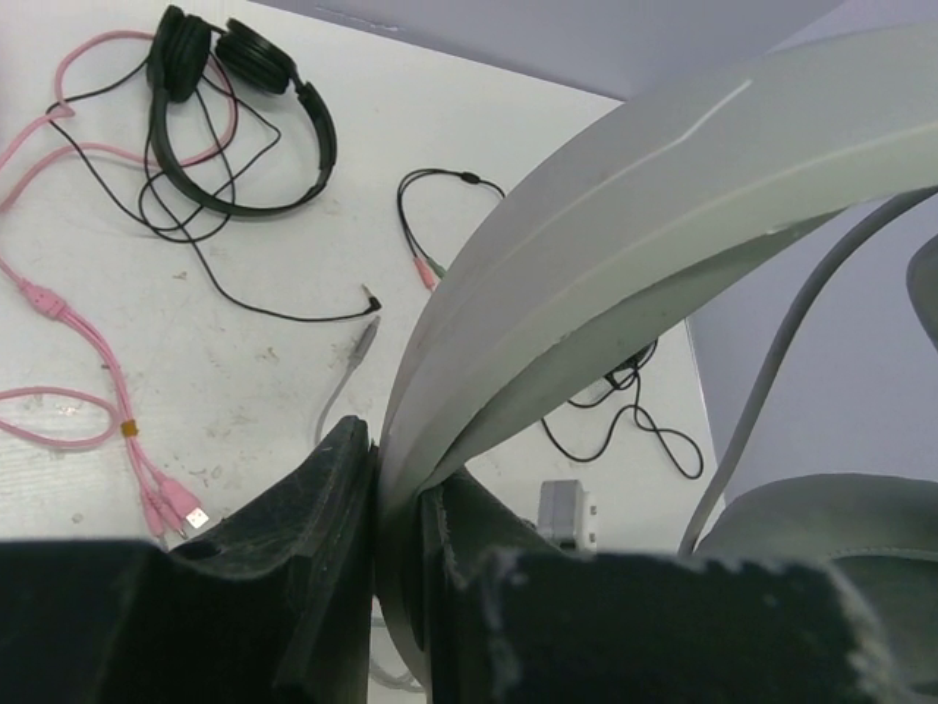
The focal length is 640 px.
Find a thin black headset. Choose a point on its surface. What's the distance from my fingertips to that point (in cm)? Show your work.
Where the fingertips would meet: at (395, 432), depth ≈ 14.9 cm
Thin black headset: at (254, 59), depth ≈ 53.6 cm
Forward = object depth - fingertip depth = 53.6 - 14.9 = 38.7 cm
Right of the fingertips ≈ -13.3 cm
Down from the fingertips ≈ -27.2 cm
Total distance = √(forward² + right² + down²) = √(38.7² + (-13.3)² + (-27.2)²) = 49.1 cm
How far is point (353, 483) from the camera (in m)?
0.106
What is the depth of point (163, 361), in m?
0.492
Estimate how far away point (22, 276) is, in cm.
45.3
